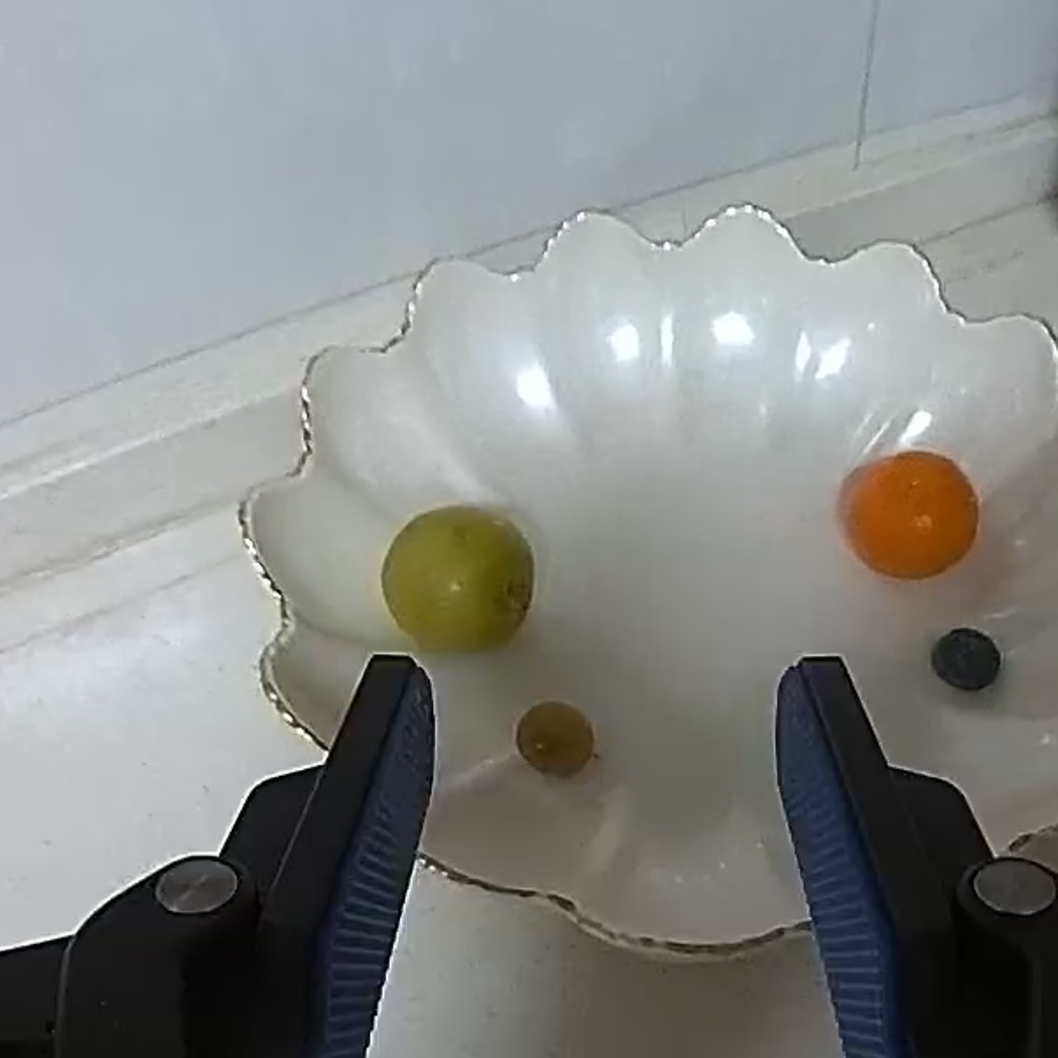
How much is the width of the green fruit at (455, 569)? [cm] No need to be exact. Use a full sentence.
To grasp the green fruit at (455, 569), the gripper must open about 5 centimeters.

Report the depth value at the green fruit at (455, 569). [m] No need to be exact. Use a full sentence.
Seen from the camera, the green fruit at (455, 569) lies at a depth of 0.32 meters.

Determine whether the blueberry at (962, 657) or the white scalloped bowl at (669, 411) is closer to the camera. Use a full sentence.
In the comparison between the blueberry at (962, 657) and the white scalloped bowl at (669, 411), the closer to the camera is the blueberry.

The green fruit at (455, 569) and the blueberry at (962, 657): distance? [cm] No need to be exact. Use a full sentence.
The direct distance between the green fruit at (455, 569) and the blueberry at (962, 657) works out to 16 centimeters.

